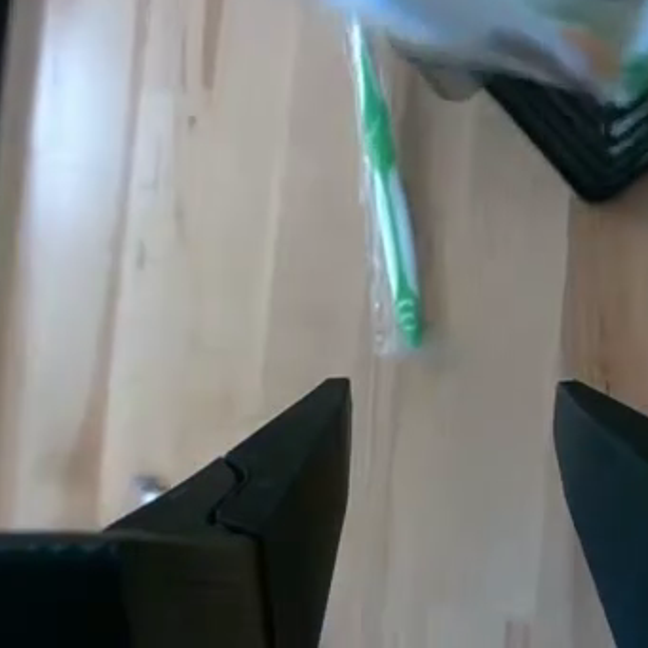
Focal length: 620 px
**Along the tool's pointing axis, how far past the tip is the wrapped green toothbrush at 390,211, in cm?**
~17.8 cm.

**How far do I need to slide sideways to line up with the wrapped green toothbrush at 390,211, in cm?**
Left by 1.3 cm.

